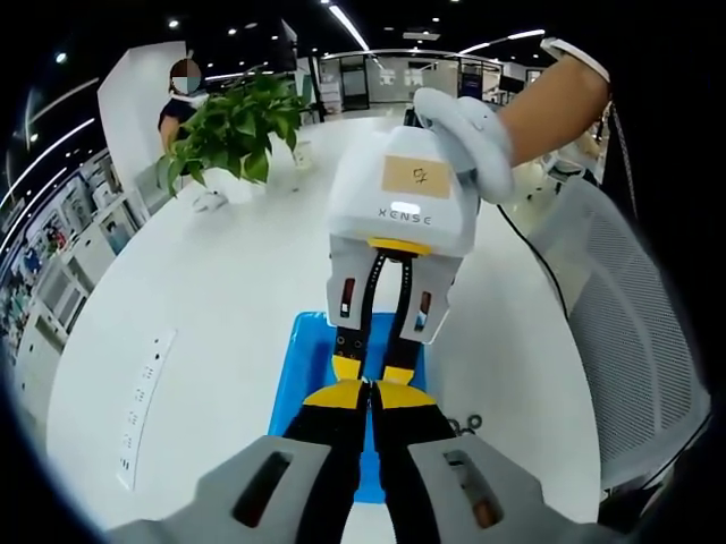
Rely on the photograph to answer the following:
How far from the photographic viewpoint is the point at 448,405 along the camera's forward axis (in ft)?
0.653

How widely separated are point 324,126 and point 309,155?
0.836 m

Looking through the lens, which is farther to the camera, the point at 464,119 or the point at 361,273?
the point at 361,273

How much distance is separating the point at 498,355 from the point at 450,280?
0.150m

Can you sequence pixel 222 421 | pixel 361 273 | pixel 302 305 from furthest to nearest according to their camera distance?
pixel 302 305 > pixel 222 421 > pixel 361 273

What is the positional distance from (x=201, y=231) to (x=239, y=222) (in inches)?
4.80

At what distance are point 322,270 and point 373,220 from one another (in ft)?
0.889

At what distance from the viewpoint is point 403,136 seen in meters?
0.087

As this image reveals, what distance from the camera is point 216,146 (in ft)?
1.233

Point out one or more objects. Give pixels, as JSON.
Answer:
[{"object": "mesh chair", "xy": [635, 329]}]

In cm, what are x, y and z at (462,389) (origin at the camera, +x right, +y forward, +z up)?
(9.6, 20.9, -11.8)

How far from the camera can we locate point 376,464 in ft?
0.533

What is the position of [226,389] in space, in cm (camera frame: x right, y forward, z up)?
(-16.4, 21.9, -13.6)

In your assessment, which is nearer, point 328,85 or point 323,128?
point 323,128

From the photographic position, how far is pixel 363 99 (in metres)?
4.628

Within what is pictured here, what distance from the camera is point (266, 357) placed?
0.823 feet

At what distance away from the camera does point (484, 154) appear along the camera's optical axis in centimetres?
7.9

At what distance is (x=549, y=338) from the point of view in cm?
22.9
